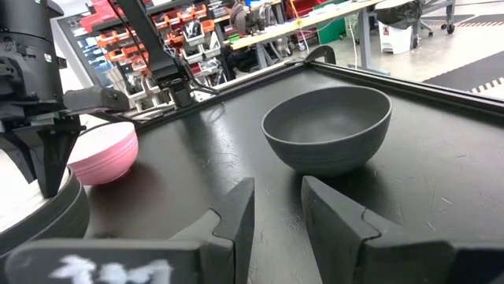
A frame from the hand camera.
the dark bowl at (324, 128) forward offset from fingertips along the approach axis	251 millimeters
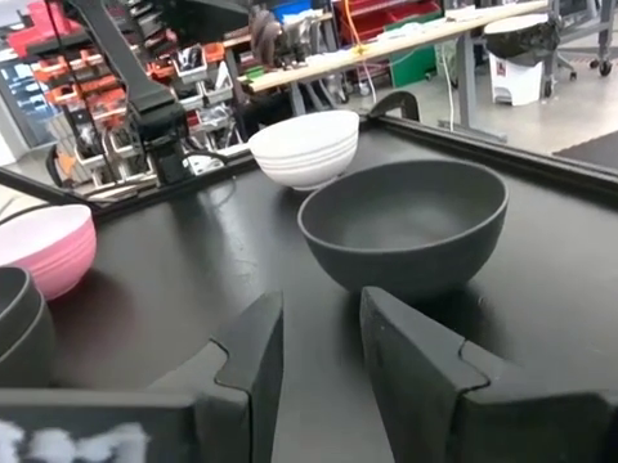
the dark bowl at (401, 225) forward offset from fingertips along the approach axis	252 millimeters
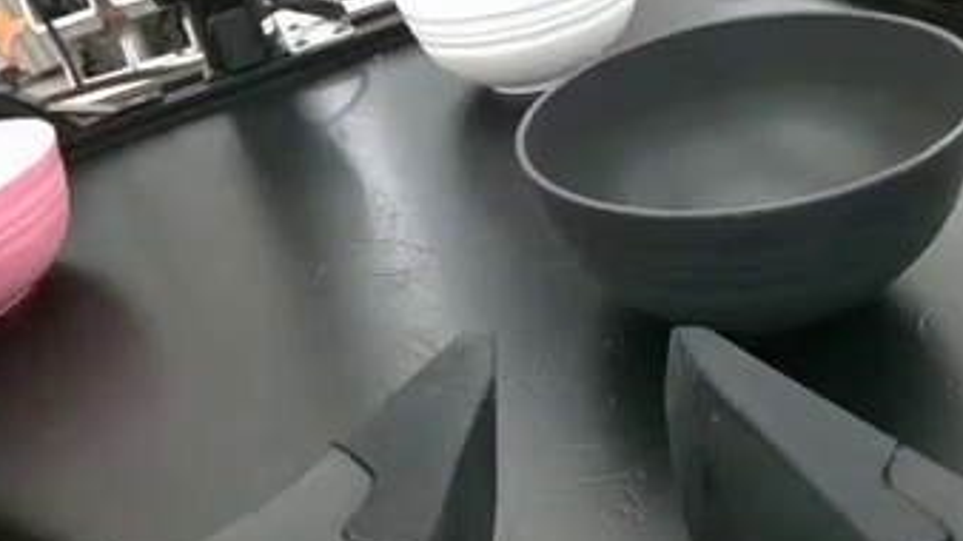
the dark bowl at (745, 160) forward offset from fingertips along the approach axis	253 millimeters
